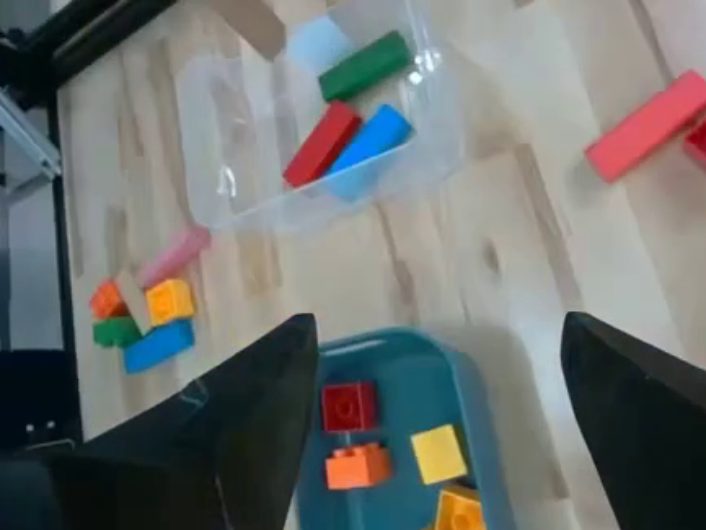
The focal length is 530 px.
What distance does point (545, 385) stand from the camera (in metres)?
0.325

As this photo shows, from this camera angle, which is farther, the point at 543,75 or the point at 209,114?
the point at 209,114

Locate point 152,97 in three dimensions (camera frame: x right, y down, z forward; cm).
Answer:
(-20.6, -17.5, 56.4)

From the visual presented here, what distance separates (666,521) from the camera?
7.0 centimetres

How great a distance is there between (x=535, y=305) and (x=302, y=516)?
20.4 centimetres

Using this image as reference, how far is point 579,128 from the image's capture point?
33.1 cm

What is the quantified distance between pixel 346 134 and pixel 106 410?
0.360 metres

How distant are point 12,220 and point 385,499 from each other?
8.475ft

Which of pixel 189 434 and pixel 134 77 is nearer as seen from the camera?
pixel 189 434

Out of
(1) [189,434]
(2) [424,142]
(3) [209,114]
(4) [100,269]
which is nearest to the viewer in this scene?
(1) [189,434]

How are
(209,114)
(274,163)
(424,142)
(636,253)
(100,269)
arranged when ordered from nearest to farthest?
(636,253) < (424,142) < (274,163) < (209,114) < (100,269)

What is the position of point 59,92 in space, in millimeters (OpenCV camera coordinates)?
(-348, -207, 656)

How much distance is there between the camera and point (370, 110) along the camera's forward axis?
0.417 m

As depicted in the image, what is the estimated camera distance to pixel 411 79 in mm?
402

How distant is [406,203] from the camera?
392 mm

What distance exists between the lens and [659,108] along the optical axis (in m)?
0.293

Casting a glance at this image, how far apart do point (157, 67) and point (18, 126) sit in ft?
0.581

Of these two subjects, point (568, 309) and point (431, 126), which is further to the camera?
point (431, 126)

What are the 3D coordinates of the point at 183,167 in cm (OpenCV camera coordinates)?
(-16.2, -9.5, 52.6)

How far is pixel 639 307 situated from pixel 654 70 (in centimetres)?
14.7

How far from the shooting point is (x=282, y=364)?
0.272ft

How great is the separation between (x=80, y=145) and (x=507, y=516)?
22.74 inches

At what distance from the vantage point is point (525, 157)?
34.7 cm
